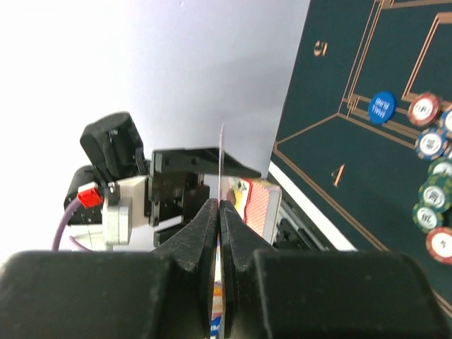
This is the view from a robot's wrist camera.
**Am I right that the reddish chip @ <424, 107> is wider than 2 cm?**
Yes

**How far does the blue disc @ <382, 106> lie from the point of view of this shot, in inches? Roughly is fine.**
Its depth is about 17 in.

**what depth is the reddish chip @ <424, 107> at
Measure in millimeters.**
356 mm or so.

